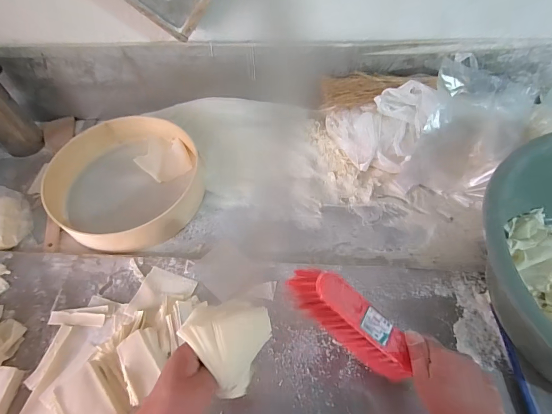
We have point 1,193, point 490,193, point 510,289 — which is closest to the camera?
point 510,289

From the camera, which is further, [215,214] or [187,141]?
[187,141]

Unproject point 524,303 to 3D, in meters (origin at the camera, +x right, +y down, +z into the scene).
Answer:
(0.289, 0.112, 0.387)

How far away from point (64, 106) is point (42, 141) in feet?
0.337

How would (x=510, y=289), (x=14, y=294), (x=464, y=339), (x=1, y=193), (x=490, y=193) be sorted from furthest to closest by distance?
(x=1, y=193) > (x=14, y=294) > (x=464, y=339) > (x=490, y=193) > (x=510, y=289)

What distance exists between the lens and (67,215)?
0.678 m

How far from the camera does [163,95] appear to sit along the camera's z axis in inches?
31.91

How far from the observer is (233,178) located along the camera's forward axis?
74.1 centimetres

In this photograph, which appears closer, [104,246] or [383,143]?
[104,246]

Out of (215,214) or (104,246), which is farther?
(215,214)

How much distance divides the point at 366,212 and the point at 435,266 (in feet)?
0.539

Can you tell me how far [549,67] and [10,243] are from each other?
1.170 metres

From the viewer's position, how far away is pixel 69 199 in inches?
26.86

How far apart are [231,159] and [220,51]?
0.227 m

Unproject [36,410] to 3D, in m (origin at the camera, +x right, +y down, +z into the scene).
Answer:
(-0.344, 0.292, 0.482)

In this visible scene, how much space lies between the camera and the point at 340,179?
2.380 feet

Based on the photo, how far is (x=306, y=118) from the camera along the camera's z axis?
77.5 centimetres

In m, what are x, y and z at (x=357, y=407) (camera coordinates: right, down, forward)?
(0.116, 0.287, 0.477)

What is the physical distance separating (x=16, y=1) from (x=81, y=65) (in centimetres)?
14.6

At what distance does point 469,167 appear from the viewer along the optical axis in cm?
71.5

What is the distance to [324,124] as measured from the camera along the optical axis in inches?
29.91

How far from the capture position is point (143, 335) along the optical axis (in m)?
0.505

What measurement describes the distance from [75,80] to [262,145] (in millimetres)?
462
